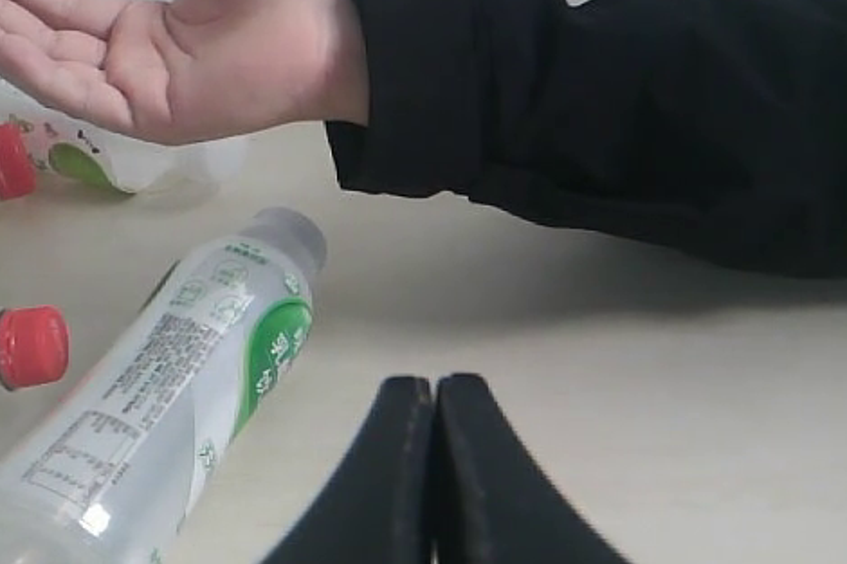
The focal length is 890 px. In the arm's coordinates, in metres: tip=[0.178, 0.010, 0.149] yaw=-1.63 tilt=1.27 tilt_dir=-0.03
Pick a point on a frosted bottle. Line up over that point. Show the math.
Frosted bottle: at (146, 418)
Spot straight below the gripper: below the image
Gap right in the image ≈ -0.094 m
Gap up in the image ≈ 0.105 m
Image right, in the arm's axes = (cos(yaw), sin(yaw)) = (cos(-1.63), sin(-1.63)) = (-0.059, -0.998)
Image up, in the arm's axes = (-sin(yaw), cos(yaw)) = (0.998, -0.059)
Move = gap right * image right + gap up * image up = -0.094 * (-0.059, -0.998) + 0.105 * (0.998, -0.059) = (0.110, 0.088) m
Goal = tip + move = (0.178, 0.010) + (0.110, 0.088) = (0.288, 0.098) m
Length of the move = sqrt(0.110^2 + 0.088^2) = 0.141 m
Lined up before moving (within 0.02 m)? 0.141 >= 0.02, so no
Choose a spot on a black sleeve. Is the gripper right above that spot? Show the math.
Black sleeve: at (660, 112)
Spot straight below the gripper: below the image
Gap right in the image ≈ 0.080 m
Gap up in the image ≈ 0.193 m
Image right, in the arm's axes = (cos(yaw), sin(yaw)) = (cos(-1.63), sin(-1.63)) = (-0.059, -0.998)
Image up, in the arm's axes = (-sin(yaw), cos(yaw)) = (0.998, -0.059)
Move = gap right * image right + gap up * image up = 0.080 * (-0.059, -0.998) + 0.193 * (0.998, -0.059) = (0.188, -0.091) m
Goal = tip + move = (0.178, 0.010) + (0.188, -0.091) = (0.366, -0.081) m
Length of the move = sqrt(0.188^2 + (-0.091)^2) = 0.209 m
Lined up (within 0.02 m)? 0.209 >= 0.02, so no
